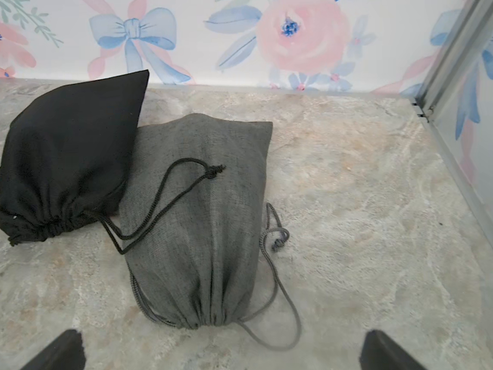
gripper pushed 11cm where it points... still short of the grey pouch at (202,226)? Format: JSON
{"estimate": true}
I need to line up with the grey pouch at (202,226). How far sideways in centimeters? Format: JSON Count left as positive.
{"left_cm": 2.6}
